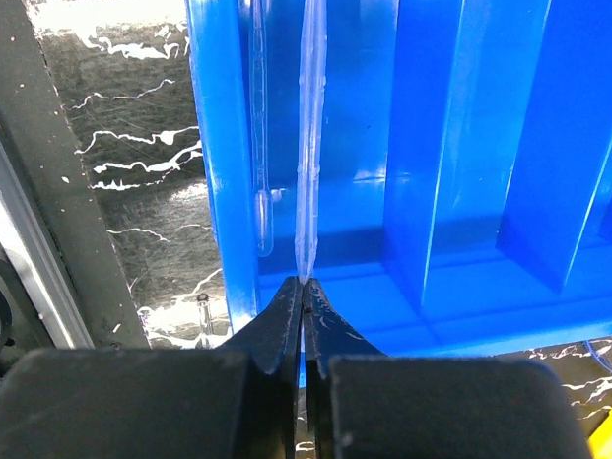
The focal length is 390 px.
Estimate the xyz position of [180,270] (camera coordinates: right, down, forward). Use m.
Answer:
(-0.074, 0.024, 0.227)

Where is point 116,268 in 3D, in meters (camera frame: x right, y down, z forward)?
(-0.111, 0.023, 0.224)

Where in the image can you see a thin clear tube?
[310,143]

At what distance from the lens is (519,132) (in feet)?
0.732

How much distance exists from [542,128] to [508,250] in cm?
7.7

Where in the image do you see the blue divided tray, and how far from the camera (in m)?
[222,192], 0.126 m

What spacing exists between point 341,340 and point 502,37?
0.633 feet

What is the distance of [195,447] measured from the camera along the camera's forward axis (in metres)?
0.032

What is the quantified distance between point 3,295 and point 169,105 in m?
0.140

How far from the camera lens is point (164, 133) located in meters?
0.193

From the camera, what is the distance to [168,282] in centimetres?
22.9

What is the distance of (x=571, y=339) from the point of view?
0.619 ft

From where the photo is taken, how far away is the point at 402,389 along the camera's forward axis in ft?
0.121

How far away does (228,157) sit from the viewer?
121mm

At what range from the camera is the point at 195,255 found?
0.738 ft

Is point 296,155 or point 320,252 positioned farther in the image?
point 320,252

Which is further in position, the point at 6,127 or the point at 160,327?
the point at 160,327

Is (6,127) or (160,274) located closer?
(6,127)

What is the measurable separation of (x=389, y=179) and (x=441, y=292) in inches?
2.72
